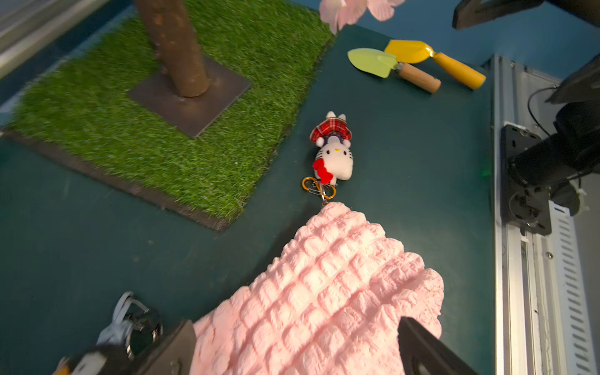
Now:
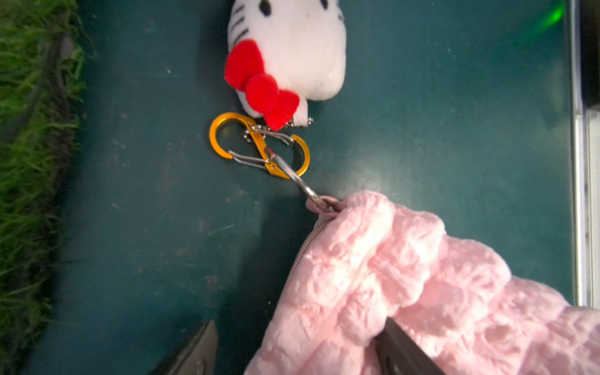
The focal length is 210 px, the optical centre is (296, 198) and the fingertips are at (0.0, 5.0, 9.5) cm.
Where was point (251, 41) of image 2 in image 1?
[322, 158]
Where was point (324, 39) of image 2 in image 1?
[344, 161]
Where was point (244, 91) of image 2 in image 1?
[316, 170]
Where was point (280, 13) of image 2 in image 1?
[331, 153]
